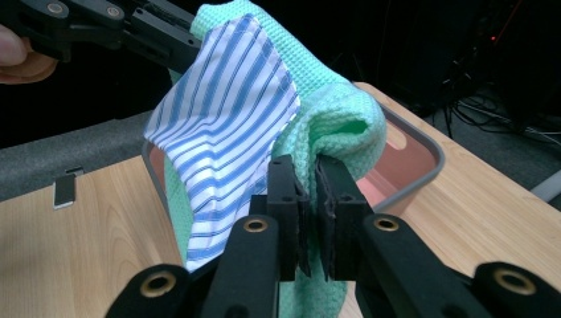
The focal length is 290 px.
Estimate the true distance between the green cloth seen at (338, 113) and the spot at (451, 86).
Approximately 177.5 centimeters
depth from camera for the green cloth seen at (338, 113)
Approximately 9.8 centimeters
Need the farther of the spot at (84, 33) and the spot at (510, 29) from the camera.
The spot at (510, 29)
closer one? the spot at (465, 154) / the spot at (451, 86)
The spot at (465, 154)
